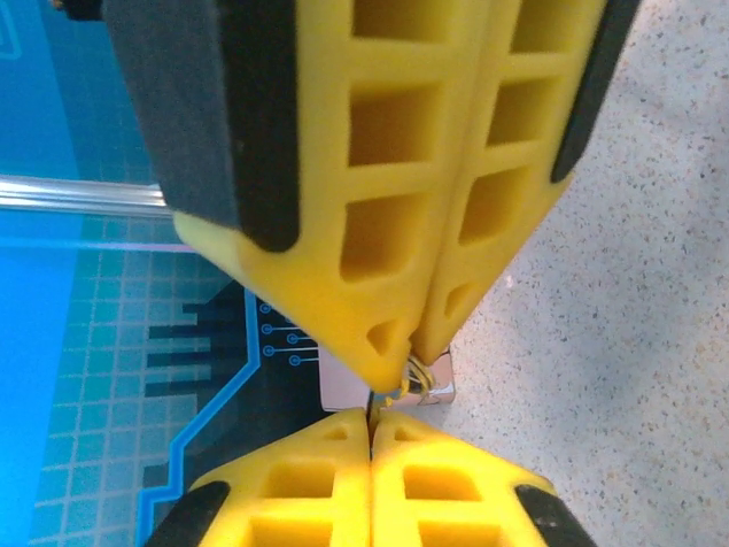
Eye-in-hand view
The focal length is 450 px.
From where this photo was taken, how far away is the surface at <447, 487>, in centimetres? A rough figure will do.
7 centimetres
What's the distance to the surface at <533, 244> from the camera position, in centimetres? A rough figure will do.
34 centimetres
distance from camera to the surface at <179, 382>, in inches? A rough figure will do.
25 inches
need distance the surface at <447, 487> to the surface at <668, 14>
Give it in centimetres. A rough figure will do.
29 centimetres
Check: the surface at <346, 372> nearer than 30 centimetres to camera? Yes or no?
no
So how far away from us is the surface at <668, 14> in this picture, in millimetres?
245 millimetres
